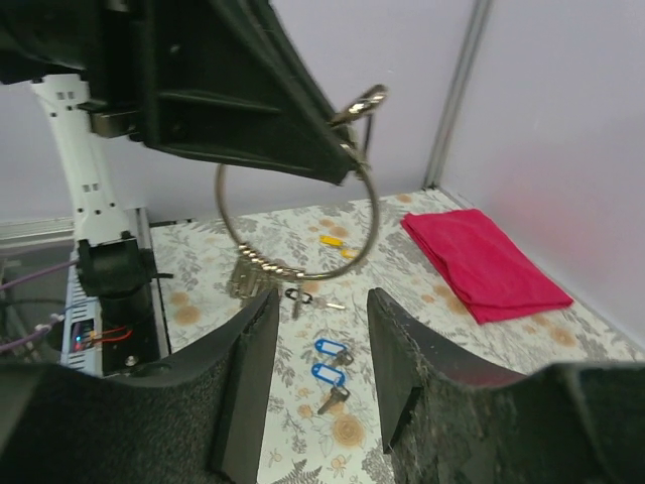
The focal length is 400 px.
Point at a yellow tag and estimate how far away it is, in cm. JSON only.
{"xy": [326, 239], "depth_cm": 78.7}
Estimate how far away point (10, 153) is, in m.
0.664
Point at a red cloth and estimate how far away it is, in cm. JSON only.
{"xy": [500, 286], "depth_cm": 70.8}
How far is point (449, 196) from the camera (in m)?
1.015
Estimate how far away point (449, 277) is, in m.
0.716
